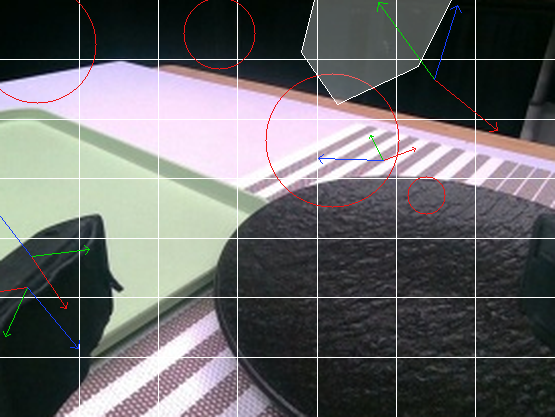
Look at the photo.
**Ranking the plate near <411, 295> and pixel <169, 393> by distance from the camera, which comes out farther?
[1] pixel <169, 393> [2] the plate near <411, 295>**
2

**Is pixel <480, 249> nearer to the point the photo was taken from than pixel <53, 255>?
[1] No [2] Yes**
1

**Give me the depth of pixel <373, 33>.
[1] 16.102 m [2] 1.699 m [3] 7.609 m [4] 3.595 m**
2

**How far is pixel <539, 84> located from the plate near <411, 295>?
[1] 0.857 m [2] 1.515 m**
2

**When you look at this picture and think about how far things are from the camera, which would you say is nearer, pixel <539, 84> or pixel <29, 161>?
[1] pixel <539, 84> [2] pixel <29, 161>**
2

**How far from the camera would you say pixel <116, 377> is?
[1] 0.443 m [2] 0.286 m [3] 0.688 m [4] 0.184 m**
4

